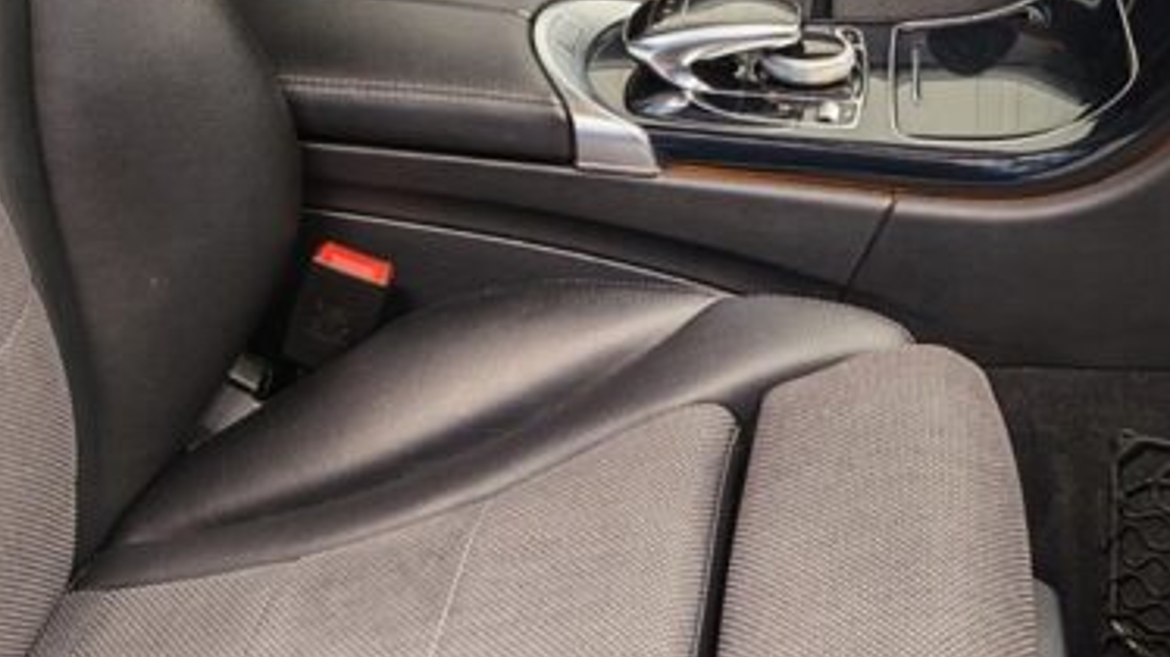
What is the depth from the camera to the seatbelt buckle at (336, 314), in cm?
117.9
